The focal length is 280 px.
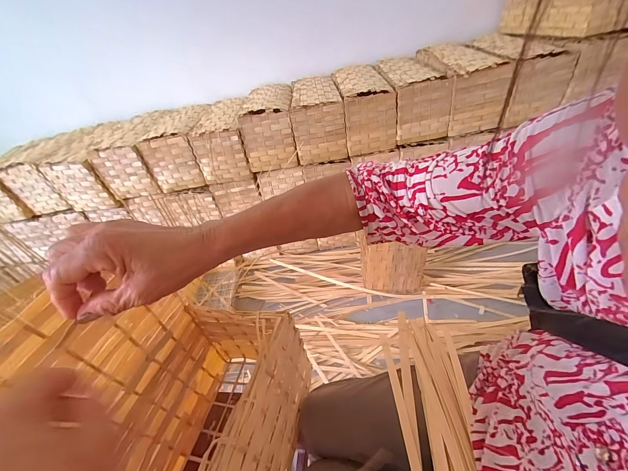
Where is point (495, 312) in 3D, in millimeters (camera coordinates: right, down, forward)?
(609, 260, 923)

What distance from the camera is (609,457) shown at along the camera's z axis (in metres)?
0.199

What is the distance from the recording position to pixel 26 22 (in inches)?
42.80

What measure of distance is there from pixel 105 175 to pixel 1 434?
3.885 feet

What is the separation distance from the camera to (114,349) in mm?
333

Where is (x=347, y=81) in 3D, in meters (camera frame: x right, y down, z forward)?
(0.131, -0.595, 1.062)

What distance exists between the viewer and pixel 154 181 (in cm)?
109.3

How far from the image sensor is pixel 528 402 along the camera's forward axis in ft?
0.942

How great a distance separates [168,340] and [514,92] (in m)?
1.163

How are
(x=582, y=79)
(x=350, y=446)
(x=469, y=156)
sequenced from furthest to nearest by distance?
(x=582, y=79) → (x=350, y=446) → (x=469, y=156)

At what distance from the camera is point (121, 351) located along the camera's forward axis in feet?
1.133

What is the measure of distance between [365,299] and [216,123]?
87.9cm

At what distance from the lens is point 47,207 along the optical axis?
1.157 meters

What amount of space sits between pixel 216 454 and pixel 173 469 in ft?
0.816

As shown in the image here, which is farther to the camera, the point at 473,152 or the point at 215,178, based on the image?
the point at 215,178

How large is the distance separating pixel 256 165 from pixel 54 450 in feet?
3.282

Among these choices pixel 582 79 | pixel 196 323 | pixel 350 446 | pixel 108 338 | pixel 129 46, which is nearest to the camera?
pixel 108 338

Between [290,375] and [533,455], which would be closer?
[533,455]

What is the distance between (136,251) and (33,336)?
131 mm

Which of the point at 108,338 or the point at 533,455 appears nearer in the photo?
the point at 533,455

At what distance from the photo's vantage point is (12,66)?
127.5 cm

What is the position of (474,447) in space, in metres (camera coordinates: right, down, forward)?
(0.186, 0.245, 0.318)

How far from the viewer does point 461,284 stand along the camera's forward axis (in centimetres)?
101.9
